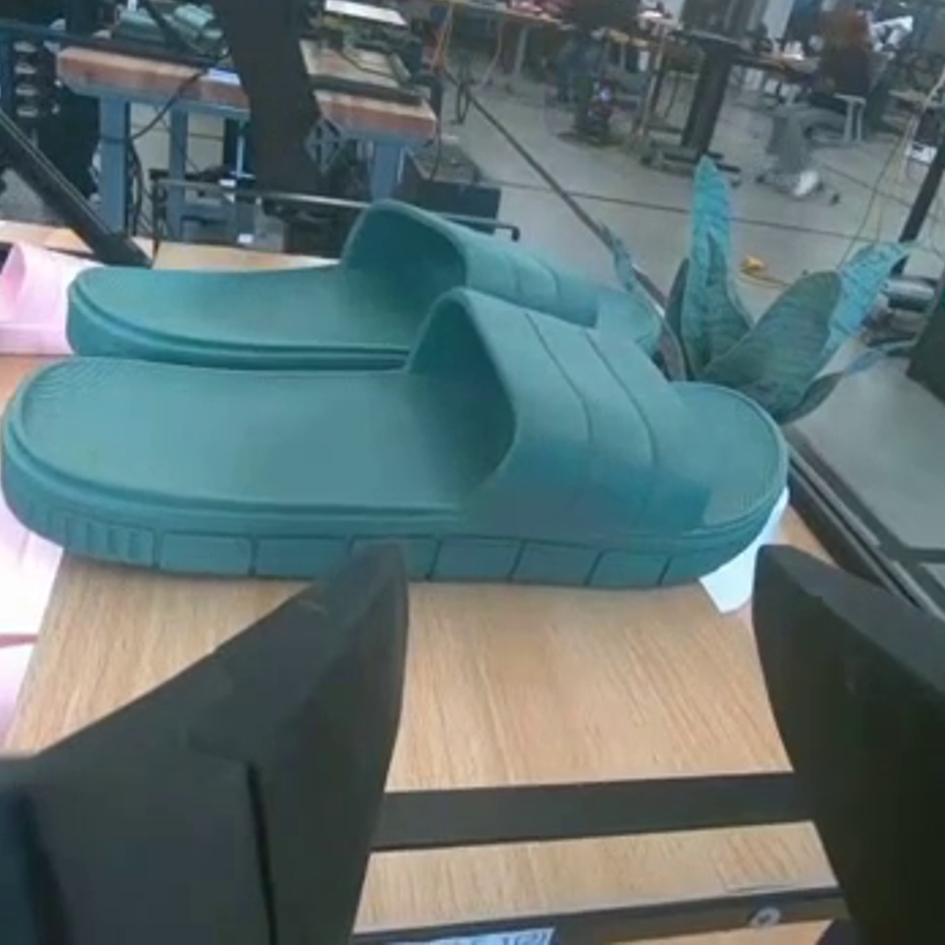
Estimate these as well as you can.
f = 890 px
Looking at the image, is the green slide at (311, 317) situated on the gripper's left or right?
left

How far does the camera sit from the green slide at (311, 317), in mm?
346 millimetres

